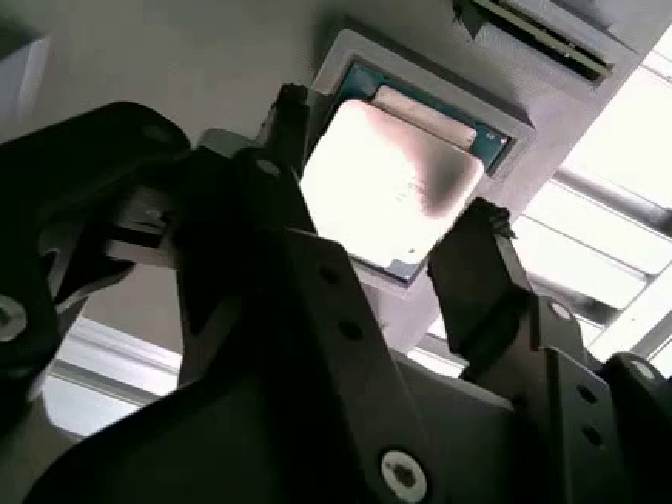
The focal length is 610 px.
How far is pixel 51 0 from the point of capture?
0.154 metres

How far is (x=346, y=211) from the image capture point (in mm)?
169

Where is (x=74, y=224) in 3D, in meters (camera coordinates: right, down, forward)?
(-0.038, -0.004, 0.088)

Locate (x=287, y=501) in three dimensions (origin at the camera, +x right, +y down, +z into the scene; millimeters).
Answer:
(-5, 26, 64)

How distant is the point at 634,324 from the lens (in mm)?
217

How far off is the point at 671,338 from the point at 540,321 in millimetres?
135

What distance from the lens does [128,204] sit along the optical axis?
99 mm

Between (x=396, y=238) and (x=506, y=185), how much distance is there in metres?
0.037

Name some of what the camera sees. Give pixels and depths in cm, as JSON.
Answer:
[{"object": "cpu", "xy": [390, 161], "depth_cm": 15.9}]

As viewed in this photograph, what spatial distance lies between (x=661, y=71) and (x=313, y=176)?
0.329 ft

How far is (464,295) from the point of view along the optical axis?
14.2 cm

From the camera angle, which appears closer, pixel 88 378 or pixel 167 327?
pixel 167 327

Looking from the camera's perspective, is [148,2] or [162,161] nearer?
[162,161]

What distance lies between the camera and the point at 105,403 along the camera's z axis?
0.820 ft

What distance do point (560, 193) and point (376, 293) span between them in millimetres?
66

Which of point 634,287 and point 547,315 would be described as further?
point 634,287

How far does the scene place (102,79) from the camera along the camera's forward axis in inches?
6.51

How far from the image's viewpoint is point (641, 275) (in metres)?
0.206
